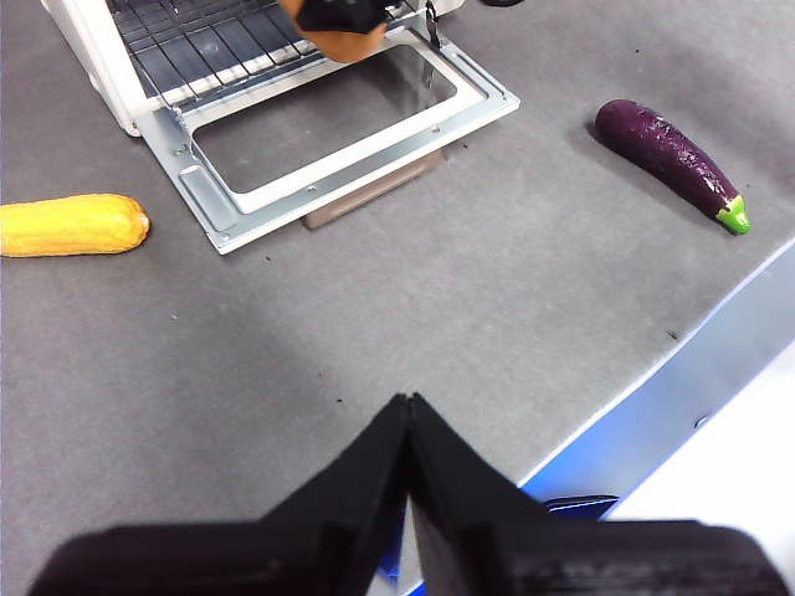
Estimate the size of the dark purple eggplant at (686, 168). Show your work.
Physical span ≈ 15.4 cm
Opposite edges: (600, 108), (744, 208)
Apparent span = √((744 − 600)² + (208 − 108)²) = 175 px
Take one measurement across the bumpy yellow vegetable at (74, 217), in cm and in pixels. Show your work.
Physical span ≈ 4.5 cm
Opposite edges: (73, 195), (76, 255)
Apparent span = √((76 − 73)² + (255 − 195)²) = 60 px
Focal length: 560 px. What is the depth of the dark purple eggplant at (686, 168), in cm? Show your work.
Depth = focal length × physical span / apparent span = 560 × 15.4 / 175 = 49.3 cm
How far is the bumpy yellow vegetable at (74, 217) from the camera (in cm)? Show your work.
Depth = focal length × physical span / apparent span = 560 × 4.5 / 60 = 42.0 cm
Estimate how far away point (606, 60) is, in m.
0.600
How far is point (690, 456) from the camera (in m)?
0.413
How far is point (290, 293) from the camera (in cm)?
44.7
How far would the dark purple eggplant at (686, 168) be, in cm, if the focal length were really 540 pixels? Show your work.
Depth = focal length × physical span / apparent span = 540 × 15.4 / 175 = 47.5 cm
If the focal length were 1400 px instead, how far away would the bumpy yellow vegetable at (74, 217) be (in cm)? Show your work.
Depth = focal length × physical span / apparent span = 1400 × 4.5 / 60 = 105.0 cm
